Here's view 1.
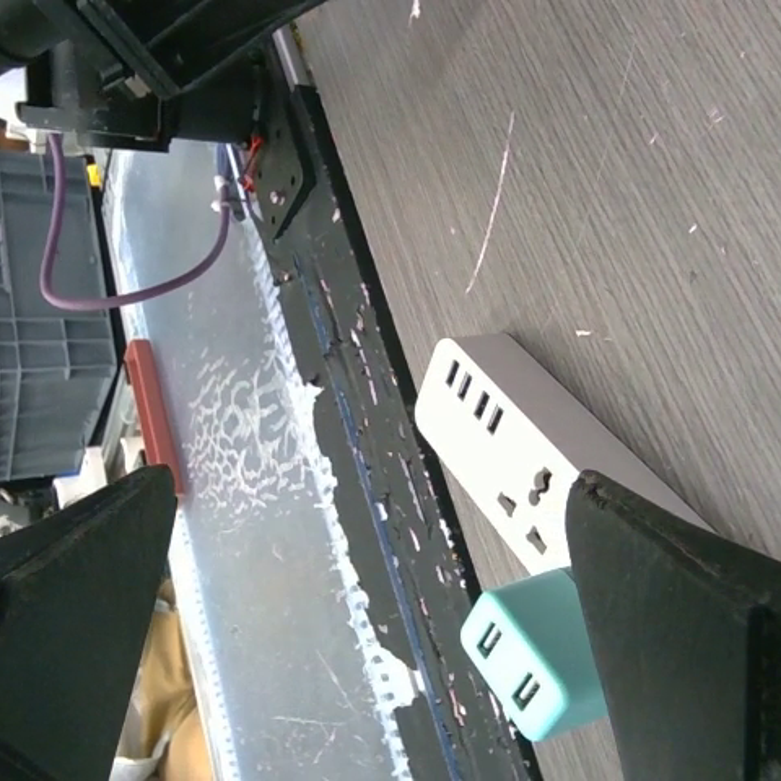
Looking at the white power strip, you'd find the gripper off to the left in this shot.
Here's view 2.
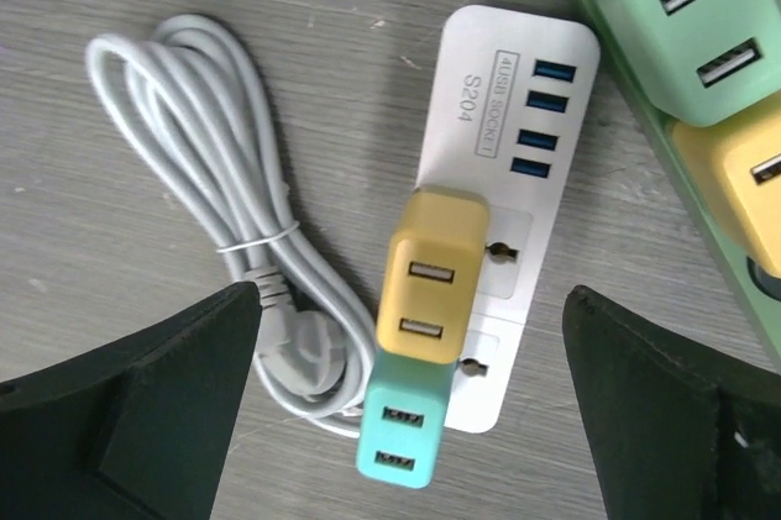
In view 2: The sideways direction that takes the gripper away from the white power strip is left.
